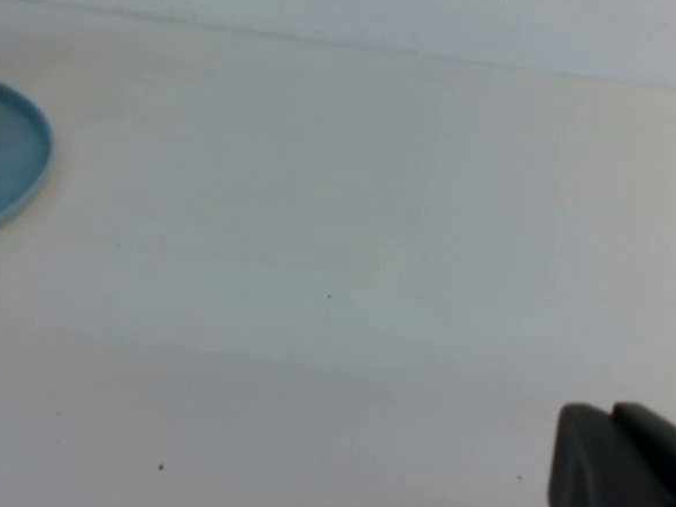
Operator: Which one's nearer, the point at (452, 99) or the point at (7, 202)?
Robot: the point at (7, 202)
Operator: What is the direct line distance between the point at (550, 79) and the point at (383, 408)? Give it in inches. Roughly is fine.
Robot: around 15 inches
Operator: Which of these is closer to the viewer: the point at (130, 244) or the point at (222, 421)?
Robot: the point at (222, 421)
